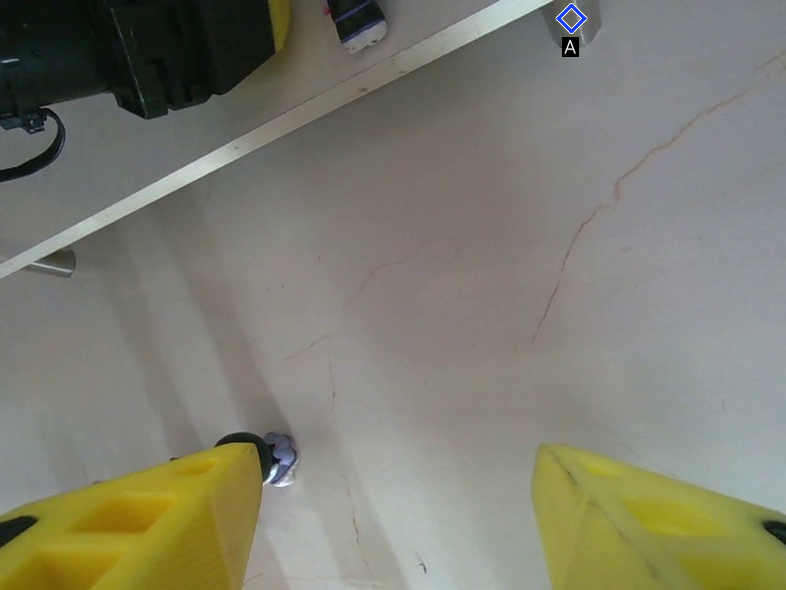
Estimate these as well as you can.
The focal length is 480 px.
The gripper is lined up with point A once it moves 8.4 cm to the right and 8.7 cm up.
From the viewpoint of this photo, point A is 23.2 cm away.
